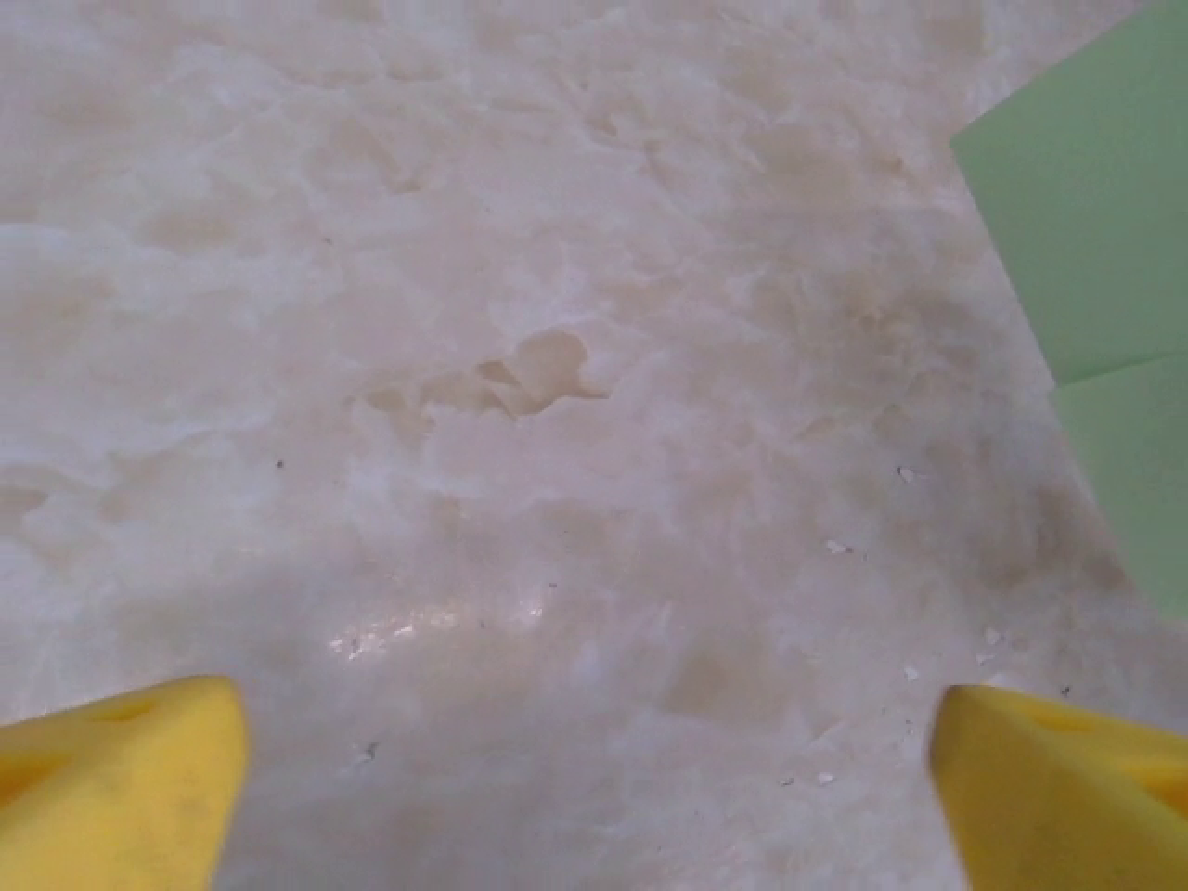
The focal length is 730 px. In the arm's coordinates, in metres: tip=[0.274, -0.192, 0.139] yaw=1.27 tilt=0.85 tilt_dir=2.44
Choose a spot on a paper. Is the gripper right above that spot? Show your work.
Paper: pixel (1096, 223)
Where the gripper would land: (403, 700)
Offset right in the image: about 0.186 m
Offset up in the image: about 0.144 m
Image right, in the arm's axes = (cos(yaw), sin(yaw)) = (cos(1.27), sin(1.27)) = (0.296, 0.955)
Image up, in the arm's axes = (-sin(yaw), cos(yaw)) = (-0.955, 0.296)
Move = offset right * image right + offset up * image up = 0.186 * (0.296, 0.955) + 0.144 * (-0.955, 0.296) = (-0.082, 0.220) m
Goal = tip + move = (0.274, -0.192) + (-0.082, 0.220) = (0.192, 0.028) m
Distance to move = sqrt((-0.082)^2 + 0.220^2) = 0.235 m
Lined up (within 0.02 m)? 0.235 >= 0.02, so no
